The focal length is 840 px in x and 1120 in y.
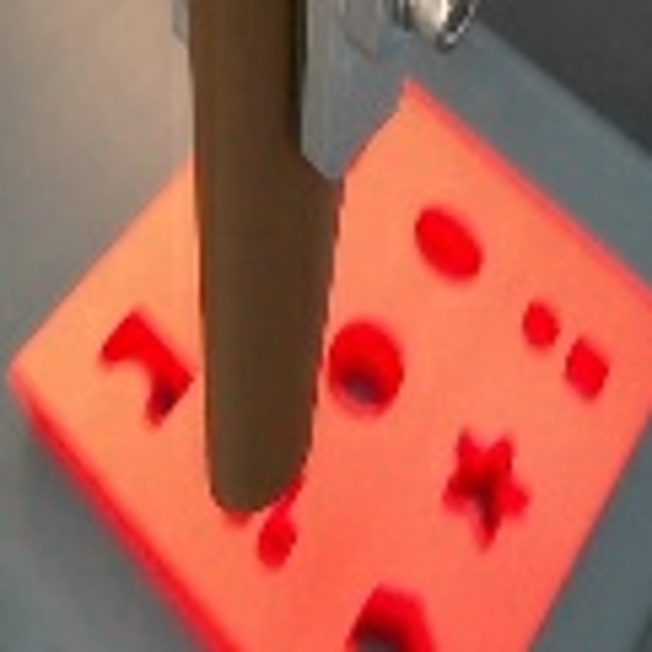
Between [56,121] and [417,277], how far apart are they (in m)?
0.230

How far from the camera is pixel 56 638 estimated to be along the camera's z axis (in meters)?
0.387

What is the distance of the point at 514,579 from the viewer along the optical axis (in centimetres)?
36.9

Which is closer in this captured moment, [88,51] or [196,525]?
[196,525]

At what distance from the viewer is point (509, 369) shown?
40.4 cm

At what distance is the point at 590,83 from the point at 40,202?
333mm

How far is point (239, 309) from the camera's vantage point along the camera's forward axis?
0.179m

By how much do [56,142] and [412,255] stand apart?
218 millimetres

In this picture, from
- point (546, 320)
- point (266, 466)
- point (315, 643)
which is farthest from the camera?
point (546, 320)

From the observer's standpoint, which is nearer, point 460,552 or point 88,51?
point 460,552

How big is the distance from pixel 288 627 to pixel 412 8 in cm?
27.2

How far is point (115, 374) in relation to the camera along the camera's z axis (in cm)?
38.2

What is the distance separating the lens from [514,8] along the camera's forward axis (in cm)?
52.6

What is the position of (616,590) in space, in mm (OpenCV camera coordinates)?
(137, 93, 423)

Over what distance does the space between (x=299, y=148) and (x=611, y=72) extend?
1.357 ft

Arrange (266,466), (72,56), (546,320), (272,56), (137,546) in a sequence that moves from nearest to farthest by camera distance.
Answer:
1. (272,56)
2. (266,466)
3. (137,546)
4. (546,320)
5. (72,56)

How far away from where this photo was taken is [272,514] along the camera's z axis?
0.364m

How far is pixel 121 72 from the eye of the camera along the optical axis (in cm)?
50.5

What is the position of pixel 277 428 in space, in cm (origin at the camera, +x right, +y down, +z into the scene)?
(-1.3, 1.9, 21.3)

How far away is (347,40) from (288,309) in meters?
0.067

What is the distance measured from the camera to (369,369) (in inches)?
16.89

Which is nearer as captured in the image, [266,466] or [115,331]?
[266,466]

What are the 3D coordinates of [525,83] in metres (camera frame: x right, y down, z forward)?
(0.124, -0.115, 0.532)
